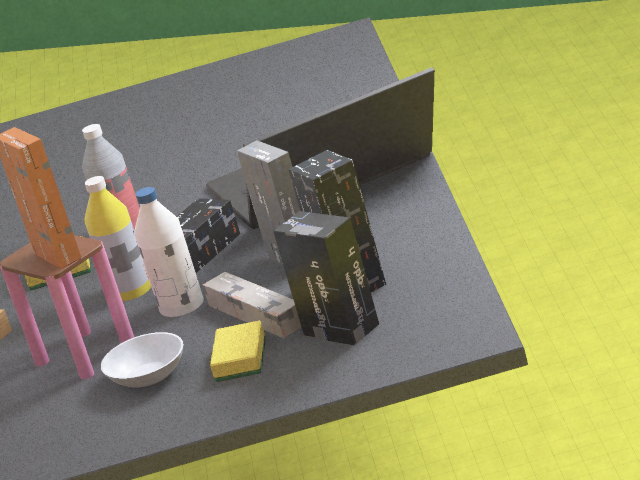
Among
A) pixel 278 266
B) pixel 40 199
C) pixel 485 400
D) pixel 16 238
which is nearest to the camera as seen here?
pixel 40 199

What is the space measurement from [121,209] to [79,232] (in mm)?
341

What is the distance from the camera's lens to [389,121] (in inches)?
129.72

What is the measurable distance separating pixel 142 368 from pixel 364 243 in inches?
14.56

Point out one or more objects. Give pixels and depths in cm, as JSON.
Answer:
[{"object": "box", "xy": [269, 190], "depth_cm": 310.9}]

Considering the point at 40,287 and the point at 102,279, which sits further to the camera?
the point at 40,287

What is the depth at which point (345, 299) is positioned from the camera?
2.88 meters

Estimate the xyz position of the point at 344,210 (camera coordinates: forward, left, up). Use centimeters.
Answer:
(297.6, -3.5, 4.2)

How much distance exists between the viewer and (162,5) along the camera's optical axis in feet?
21.53

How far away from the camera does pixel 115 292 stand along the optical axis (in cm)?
303.8

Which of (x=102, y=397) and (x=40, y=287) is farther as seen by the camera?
(x=40, y=287)

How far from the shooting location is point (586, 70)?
553.3 centimetres

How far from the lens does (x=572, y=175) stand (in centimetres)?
498.7

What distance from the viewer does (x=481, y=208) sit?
4953 millimetres

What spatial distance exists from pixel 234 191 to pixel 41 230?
22.36 inches

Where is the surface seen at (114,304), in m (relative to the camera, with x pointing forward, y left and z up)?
(3.044, 0.302, -0.095)

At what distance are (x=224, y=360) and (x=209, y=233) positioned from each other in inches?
16.02

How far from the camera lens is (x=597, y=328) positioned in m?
4.31
